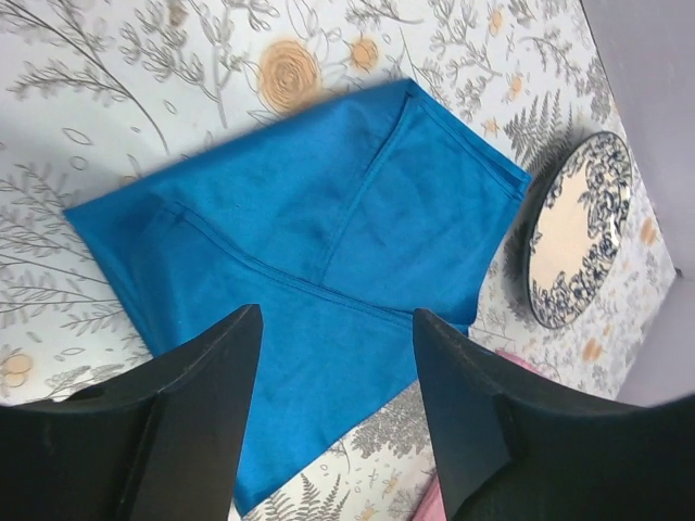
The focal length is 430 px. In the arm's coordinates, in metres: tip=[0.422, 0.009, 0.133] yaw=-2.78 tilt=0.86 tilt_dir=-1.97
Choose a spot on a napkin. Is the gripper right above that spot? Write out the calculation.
Napkin: at (316, 250)
Spot straight below the gripper: (212, 252)
Gap right in the image ≈ 0.069 m
Gap up in the image ≈ -0.010 m
Image right, in the arm's axes = (cos(yaw), sin(yaw)) = (cos(-2.78), sin(-2.78)) = (-0.935, -0.354)
Image up, in the arm's axes = (-sin(yaw), cos(yaw)) = (0.354, -0.935)
Move = gap right × image right + gap up × image up = 0.069 × (-0.935, -0.354) + (-0.010) × (0.354, -0.935) = (-0.068, -0.015) m
Target = tip + move = (0.422, 0.009) + (-0.068, -0.015) = (0.354, -0.006) m
Length of the move = √((-0.068)² + (-0.015)²) = 0.070 m
Lined up (within 0.02 m)? 0.070 ≥ 0.02, so no
